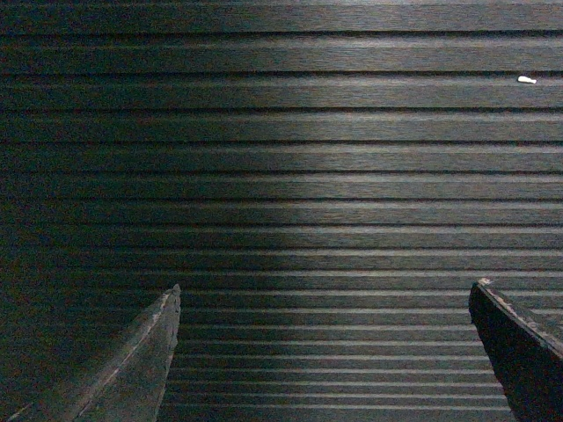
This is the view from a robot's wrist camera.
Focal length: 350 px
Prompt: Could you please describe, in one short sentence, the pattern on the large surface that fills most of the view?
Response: The surface has a pattern of parallel horizontal ridges separated by dark grooves.

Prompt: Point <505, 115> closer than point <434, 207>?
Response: yes

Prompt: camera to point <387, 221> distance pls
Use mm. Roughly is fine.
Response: 284

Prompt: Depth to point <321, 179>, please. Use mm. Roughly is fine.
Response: 269

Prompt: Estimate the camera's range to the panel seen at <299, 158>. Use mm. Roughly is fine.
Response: 258

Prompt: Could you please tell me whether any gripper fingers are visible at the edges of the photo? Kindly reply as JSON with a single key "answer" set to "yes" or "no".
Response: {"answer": "yes"}

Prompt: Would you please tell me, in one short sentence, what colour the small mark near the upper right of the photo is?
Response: The small mark is white.

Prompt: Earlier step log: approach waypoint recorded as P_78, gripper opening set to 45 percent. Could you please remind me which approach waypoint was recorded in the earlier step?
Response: Waypoint P_78.

